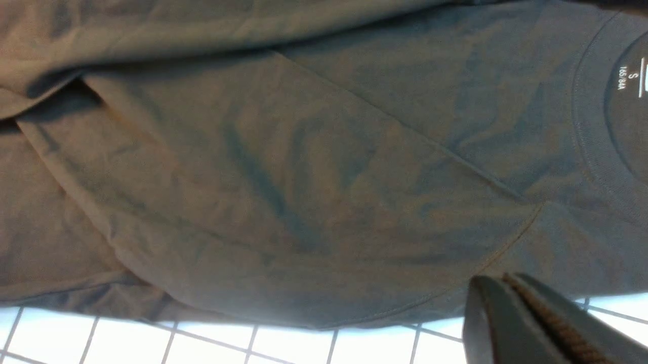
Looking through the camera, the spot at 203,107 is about 32 centimeters away.
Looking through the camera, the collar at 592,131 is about 31 centimeters away.
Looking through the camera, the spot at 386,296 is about 29 centimeters away.
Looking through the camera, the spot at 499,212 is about 30 centimeters away.
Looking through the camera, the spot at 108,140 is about 32 centimeters away.
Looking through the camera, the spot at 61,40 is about 33 centimeters away.
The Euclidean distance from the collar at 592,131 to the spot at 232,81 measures 25 centimeters.
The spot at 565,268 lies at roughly 29 centimeters from the camera.
